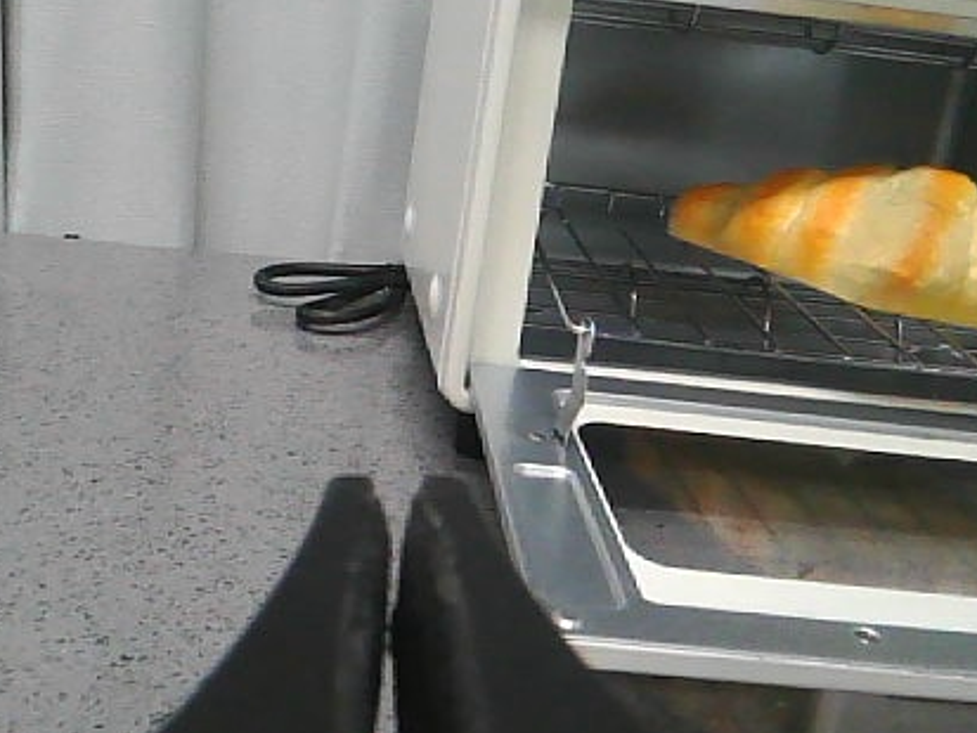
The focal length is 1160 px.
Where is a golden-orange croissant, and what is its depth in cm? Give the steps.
Position in the image: (911, 242)
Edge pixels: (888, 311), (914, 169)
Size in the image = √((914 - 888)² + (311 - 169)²) = 144 px
Real size ≈ 5.3 cm
Depth = focal length · real size / size in the image = 1160 · 5.3 / 144 = 42.7 cm
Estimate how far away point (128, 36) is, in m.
0.647
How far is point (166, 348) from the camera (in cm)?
51.9
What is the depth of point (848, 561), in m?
0.395
